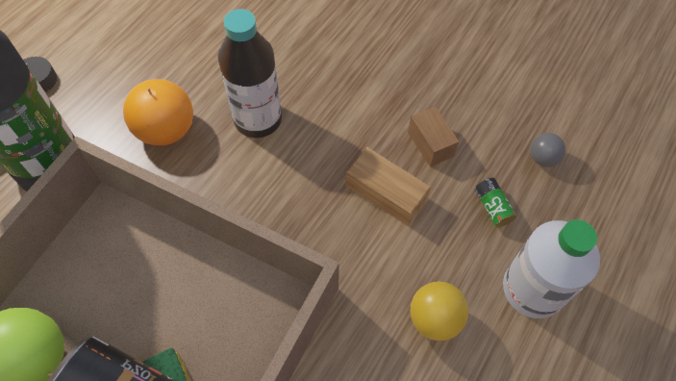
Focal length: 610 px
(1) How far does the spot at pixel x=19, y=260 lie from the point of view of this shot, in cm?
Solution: 62.6 cm.
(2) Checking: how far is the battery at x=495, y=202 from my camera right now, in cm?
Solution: 66.2 cm.
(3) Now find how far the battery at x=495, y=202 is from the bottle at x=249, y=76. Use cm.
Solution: 29.3 cm.
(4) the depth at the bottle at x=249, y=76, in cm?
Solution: 62.6 cm.
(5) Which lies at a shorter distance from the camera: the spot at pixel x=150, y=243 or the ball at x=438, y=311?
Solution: The ball at x=438, y=311.
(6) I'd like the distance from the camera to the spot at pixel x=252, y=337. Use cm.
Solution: 61.5 cm.
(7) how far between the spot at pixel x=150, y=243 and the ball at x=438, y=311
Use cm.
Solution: 31.0 cm.
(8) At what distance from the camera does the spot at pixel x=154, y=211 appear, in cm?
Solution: 67.9 cm.
